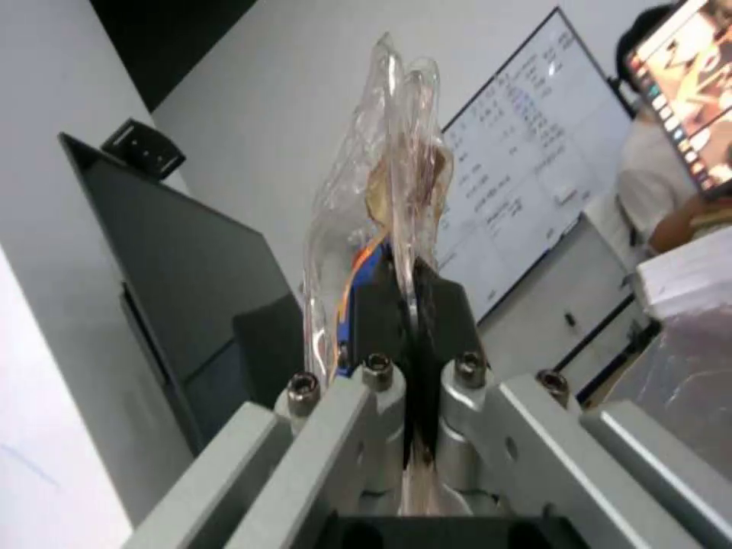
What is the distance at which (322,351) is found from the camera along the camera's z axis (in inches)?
5.96

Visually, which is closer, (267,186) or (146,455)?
(146,455)

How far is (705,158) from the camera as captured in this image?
2.980 feet

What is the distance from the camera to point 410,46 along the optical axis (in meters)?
3.047

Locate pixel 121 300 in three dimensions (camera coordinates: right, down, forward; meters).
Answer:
(-0.532, 0.042, 0.797)

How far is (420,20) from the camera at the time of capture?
305.5 centimetres

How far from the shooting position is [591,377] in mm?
3051

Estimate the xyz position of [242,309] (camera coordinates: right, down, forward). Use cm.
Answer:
(-34.5, 7.1, 102.2)

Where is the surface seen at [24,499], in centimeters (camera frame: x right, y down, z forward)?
(-64.7, 31.7, 69.7)

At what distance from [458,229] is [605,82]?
1.455 m

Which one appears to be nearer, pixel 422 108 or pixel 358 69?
pixel 422 108

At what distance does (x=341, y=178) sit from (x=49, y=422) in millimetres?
837

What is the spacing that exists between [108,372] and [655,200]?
81.52 inches

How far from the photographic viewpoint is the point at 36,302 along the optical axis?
728 mm

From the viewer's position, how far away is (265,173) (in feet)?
10.306

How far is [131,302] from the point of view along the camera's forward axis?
783 mm

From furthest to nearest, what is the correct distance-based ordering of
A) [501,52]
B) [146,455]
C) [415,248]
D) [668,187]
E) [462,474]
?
1. [501,52]
2. [668,187]
3. [146,455]
4. [415,248]
5. [462,474]

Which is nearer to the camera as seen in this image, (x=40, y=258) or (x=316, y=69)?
(x=40, y=258)

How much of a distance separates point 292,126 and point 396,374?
3240 mm

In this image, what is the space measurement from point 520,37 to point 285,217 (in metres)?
2.219

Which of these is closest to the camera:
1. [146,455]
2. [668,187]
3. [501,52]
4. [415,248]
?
[415,248]

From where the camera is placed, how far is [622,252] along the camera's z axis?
194.7 centimetres

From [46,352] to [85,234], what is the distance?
0.313 meters
